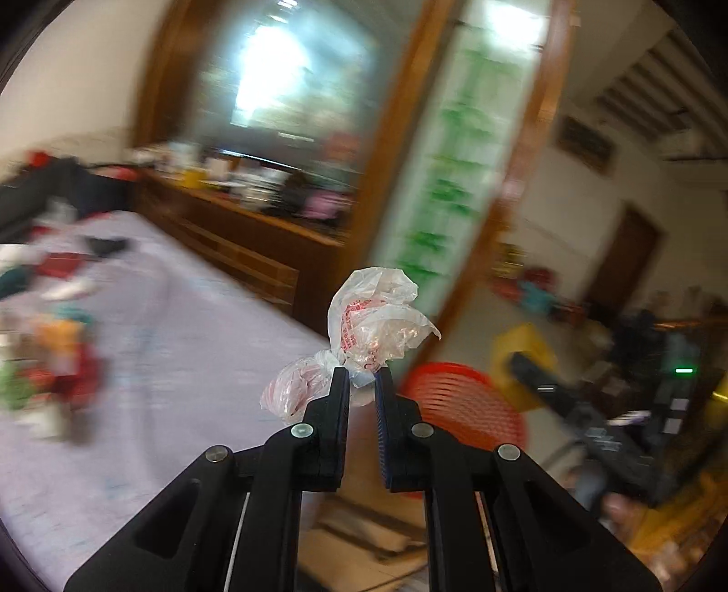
(1) How far into the scene is the spot at pixel (205, 386), counting from the camera in cm?
Solution: 30.7
(2) So how far away from us is the spot at pixel (209, 133) in this picture in cm?
Solution: 81.6
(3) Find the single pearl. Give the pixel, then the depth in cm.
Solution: Not in this picture.
(4) Find the lilac-clothed table and give the pixel.
Solution: (182, 364)
